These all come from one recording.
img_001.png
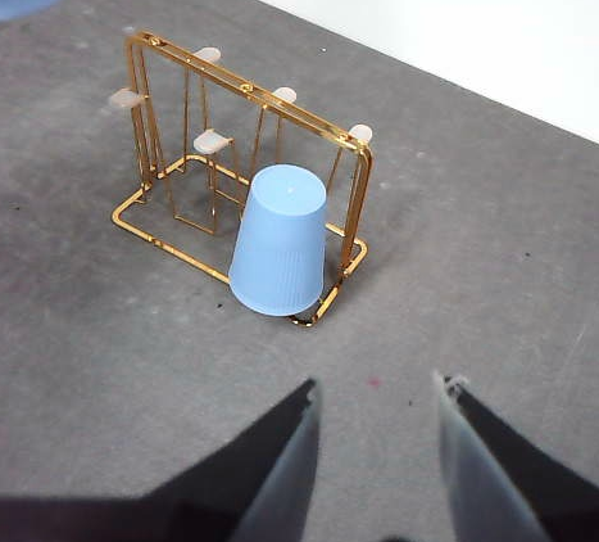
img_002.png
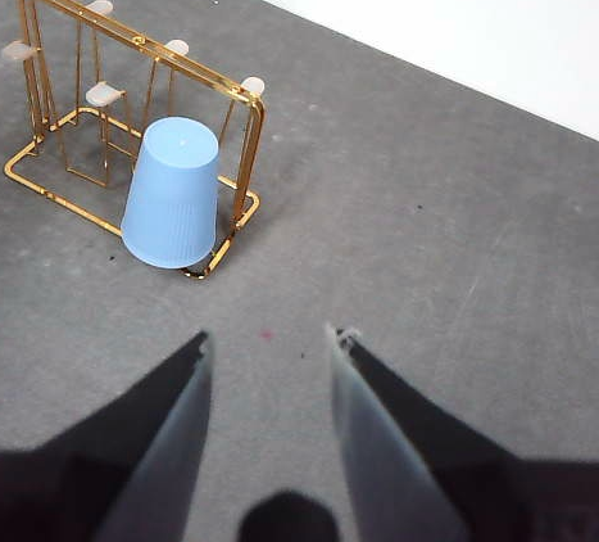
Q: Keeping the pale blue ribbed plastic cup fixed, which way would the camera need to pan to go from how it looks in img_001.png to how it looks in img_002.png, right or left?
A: right
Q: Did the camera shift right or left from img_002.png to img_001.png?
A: left
